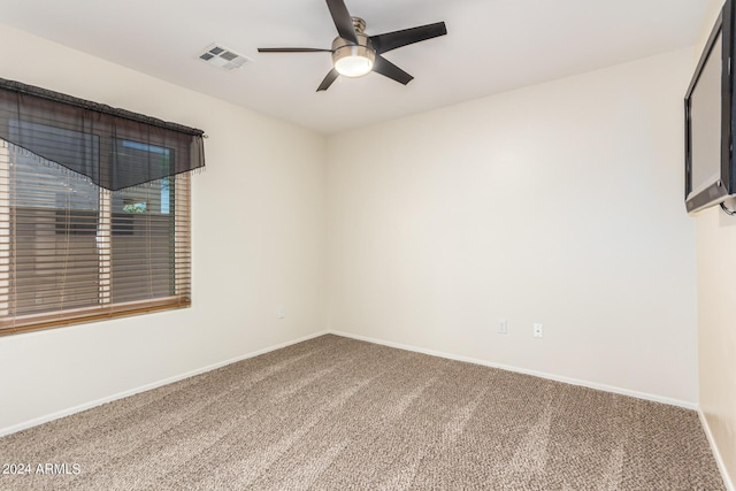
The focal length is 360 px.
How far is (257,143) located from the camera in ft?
12.0

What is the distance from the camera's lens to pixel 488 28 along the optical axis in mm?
2244

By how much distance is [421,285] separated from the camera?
373 cm

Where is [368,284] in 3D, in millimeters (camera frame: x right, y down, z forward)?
(7, 452, 4137)

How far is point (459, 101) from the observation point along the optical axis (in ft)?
11.2

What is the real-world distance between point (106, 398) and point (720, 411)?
3.80 meters

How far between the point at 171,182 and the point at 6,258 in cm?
118

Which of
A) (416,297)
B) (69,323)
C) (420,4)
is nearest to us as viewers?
(420,4)

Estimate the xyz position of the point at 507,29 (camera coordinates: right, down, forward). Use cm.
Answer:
(88, -136, 226)

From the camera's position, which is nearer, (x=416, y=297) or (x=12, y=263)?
(x=12, y=263)

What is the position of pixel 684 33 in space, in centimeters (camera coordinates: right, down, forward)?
(204, -136, 231)

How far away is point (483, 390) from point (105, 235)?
10.1 feet

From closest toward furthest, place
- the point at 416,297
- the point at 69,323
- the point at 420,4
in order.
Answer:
the point at 420,4 < the point at 69,323 < the point at 416,297

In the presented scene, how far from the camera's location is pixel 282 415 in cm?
238

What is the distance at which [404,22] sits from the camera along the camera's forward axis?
85.6 inches

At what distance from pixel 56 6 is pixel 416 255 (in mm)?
3207

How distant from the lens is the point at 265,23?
218 centimetres

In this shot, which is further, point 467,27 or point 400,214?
point 400,214

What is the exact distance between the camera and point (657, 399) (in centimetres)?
257

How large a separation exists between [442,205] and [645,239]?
1646 mm

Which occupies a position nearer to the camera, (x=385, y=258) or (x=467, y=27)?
(x=467, y=27)

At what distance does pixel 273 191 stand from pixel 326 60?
160 cm

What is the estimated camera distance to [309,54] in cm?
253
